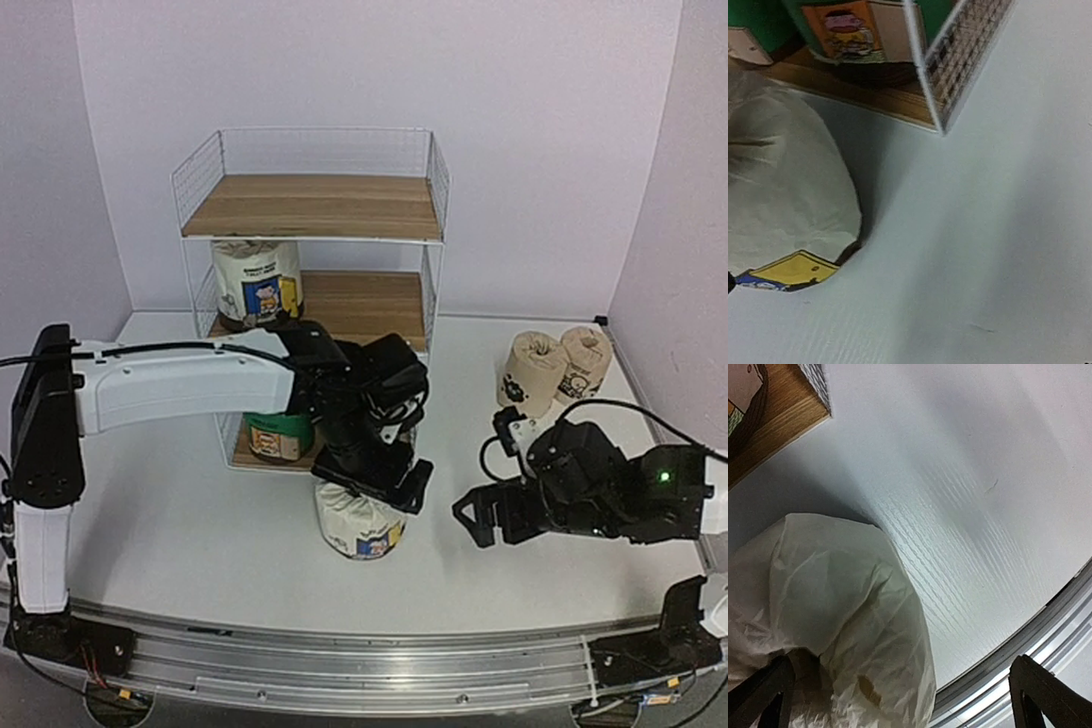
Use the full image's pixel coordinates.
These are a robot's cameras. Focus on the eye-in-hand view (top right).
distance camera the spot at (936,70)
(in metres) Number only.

0.27

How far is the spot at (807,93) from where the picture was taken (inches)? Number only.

12

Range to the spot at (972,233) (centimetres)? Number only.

23

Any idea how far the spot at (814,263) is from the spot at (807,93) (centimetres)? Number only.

17

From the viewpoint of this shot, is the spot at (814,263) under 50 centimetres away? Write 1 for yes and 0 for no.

1

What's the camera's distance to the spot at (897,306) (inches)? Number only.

9

